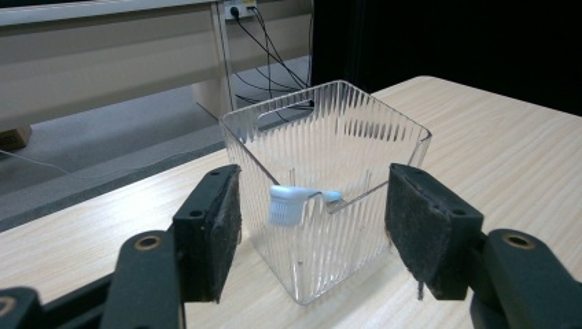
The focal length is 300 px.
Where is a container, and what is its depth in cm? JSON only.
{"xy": [320, 139], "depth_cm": 25.6}
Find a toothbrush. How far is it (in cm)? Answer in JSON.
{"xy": [290, 196], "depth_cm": 11.5}
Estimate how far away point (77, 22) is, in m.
1.105
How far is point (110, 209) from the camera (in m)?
0.295
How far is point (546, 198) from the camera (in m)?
0.287
